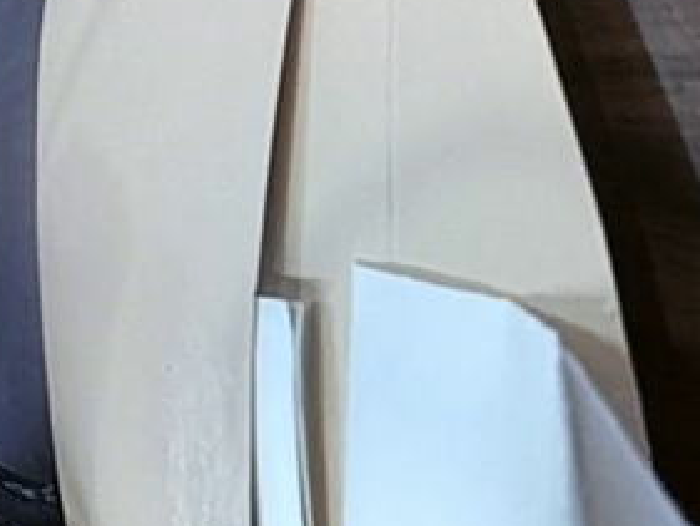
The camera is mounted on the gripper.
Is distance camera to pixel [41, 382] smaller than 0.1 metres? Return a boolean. false
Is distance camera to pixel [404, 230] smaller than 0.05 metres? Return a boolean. false
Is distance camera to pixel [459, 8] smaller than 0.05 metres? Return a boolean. false
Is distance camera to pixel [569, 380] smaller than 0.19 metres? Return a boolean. true
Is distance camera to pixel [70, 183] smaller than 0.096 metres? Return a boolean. false
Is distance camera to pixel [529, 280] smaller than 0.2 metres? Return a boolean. true
